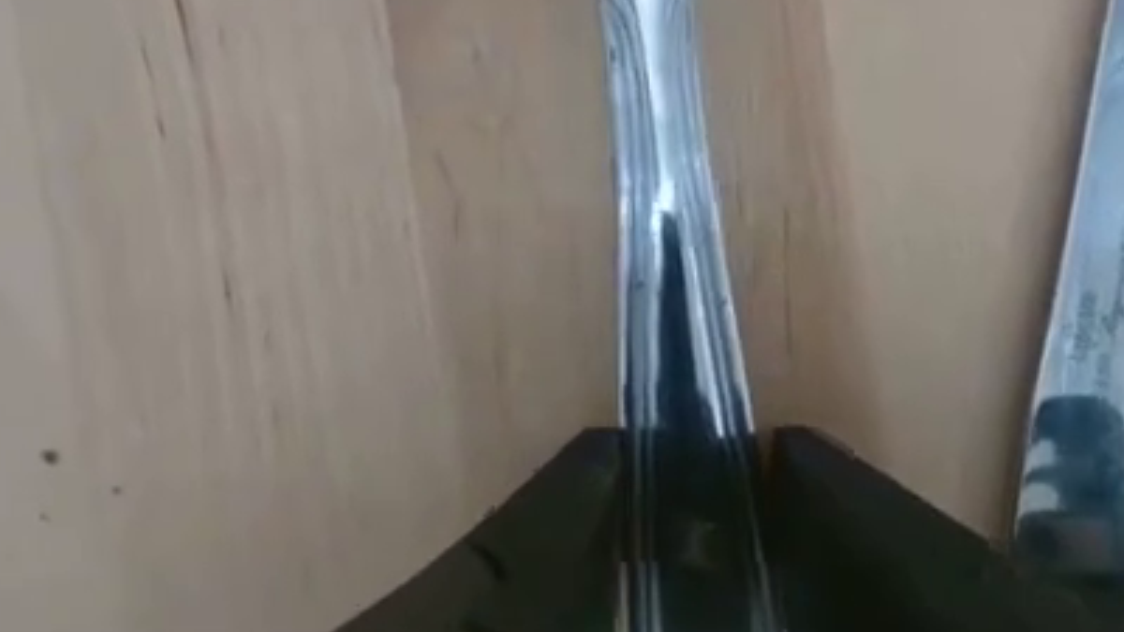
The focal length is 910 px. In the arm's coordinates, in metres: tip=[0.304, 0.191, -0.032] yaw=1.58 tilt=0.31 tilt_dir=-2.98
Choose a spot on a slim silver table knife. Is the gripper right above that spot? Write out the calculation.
Slim silver table knife: at (1119, 386)
Going straight down, the gripper lands at: (709, 462)
Offset right in the image ≈ 0.039 m
Offset up in the image ≈ 0.012 m
Image right, in the arm's axes = (cos(yaw), sin(yaw)) = (cos(1.58), sin(1.58)) = (-0.009, 1.000)
Image up, in the arm's axes = (-sin(yaw), cos(yaw)) = (-1.000, -0.009)
Move = offset right × image right + offset up × image up = 0.039 × (-0.009, 1.000) + 0.012 × (-1.000, -0.009) = (-0.012, 0.039) m
Target = tip + move = (0.304, 0.191) + (-0.012, 0.039) = (0.292, 0.230) m
Distance to move = √((-0.012)² + 0.039²) = 0.041 m
Lined up (within 0.02 m)? 0.041 ≥ 0.02, so no
